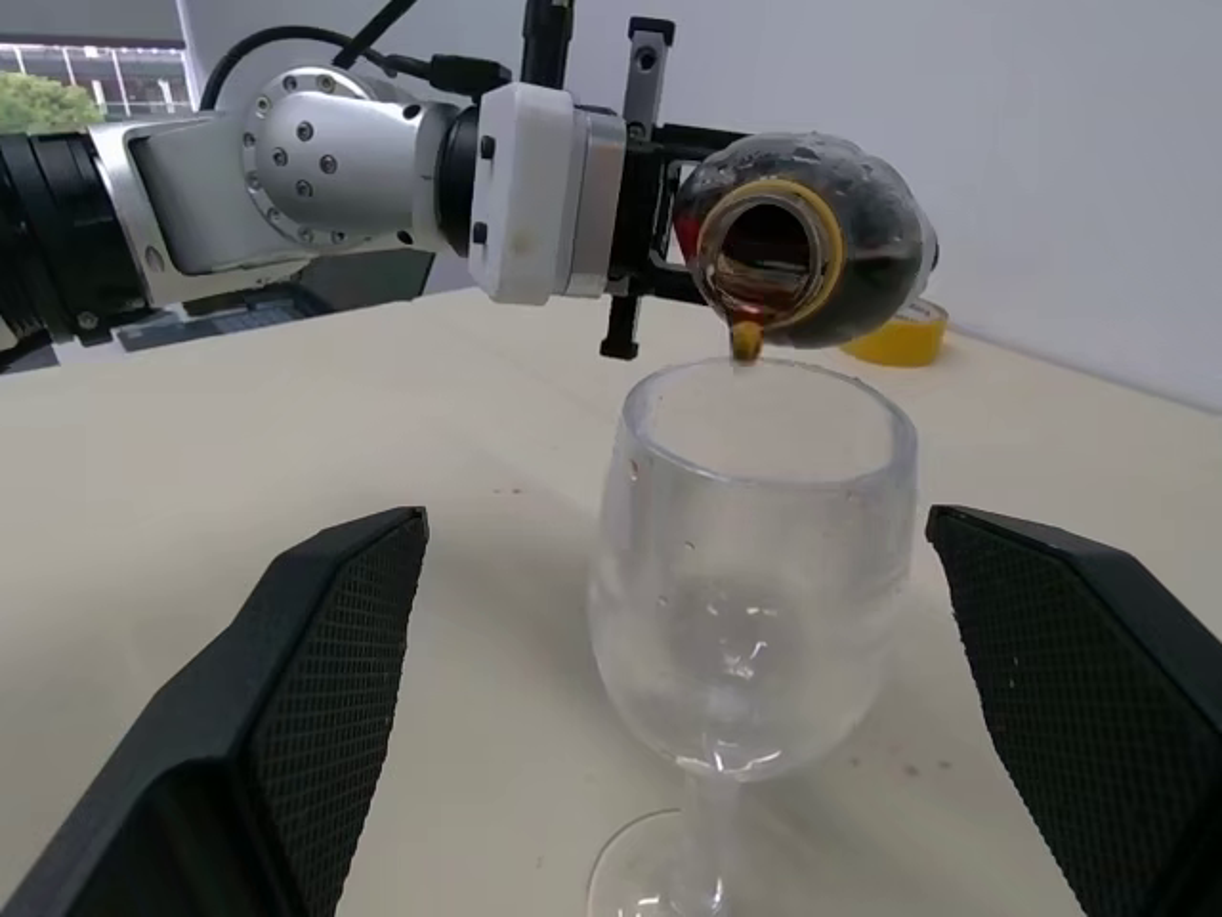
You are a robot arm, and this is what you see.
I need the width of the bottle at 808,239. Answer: about 2.0 inches
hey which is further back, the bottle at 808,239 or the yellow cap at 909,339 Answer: the yellow cap
